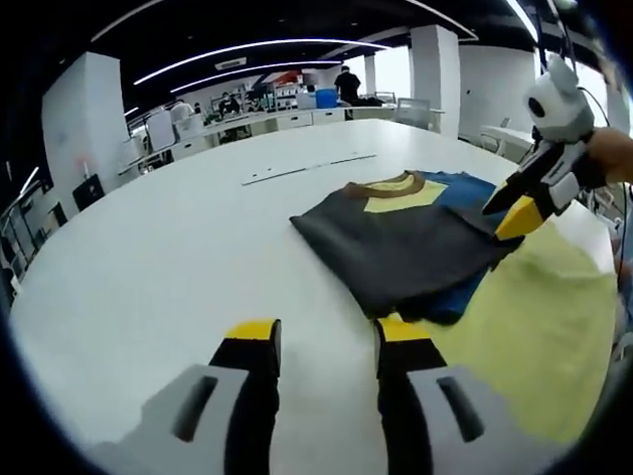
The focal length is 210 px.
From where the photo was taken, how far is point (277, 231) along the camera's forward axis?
24.8cm

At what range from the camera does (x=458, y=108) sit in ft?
9.61

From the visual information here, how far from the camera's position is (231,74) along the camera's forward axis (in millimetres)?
4264

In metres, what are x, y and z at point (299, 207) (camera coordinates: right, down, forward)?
(-0.023, -0.040, 0.286)

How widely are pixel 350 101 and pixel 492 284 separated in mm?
2832

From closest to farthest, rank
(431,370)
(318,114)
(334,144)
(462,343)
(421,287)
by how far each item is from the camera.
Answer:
(431,370) < (462,343) < (421,287) < (334,144) < (318,114)

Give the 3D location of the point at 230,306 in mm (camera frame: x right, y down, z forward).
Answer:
(-76, 61, 170)

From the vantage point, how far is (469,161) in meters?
0.39

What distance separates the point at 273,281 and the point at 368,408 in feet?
0.43

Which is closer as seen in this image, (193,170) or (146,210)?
(146,210)

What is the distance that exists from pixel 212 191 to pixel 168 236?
0.462ft

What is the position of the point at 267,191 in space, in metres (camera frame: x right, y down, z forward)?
(-0.082, -0.075, 0.341)

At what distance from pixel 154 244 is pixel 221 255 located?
0.15 metres

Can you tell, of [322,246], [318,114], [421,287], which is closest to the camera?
[421,287]

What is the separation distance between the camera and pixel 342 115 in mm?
2145

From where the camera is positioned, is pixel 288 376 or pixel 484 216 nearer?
pixel 288 376

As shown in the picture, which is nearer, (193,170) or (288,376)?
(288,376)

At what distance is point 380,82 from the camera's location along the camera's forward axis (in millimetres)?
4269

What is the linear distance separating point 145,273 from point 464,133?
5.19 m

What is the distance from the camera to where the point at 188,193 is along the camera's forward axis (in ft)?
1.31

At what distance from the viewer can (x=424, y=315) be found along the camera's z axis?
0.431 ft

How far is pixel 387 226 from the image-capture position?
0.22m

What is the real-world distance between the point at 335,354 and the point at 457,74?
4809 millimetres
